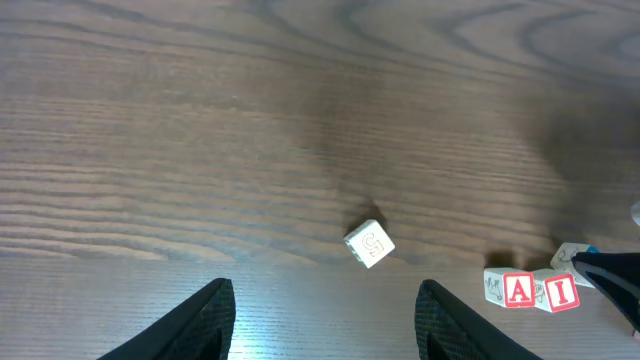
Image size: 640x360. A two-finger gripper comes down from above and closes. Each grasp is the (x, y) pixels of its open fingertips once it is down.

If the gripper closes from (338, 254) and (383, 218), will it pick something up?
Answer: Yes

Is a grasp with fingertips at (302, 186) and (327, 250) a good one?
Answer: No

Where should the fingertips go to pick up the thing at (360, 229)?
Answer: [[342, 259], [386, 224]]

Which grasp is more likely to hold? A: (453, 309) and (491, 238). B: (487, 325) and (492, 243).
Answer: B

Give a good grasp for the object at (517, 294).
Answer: [[485, 309], [515, 258]]

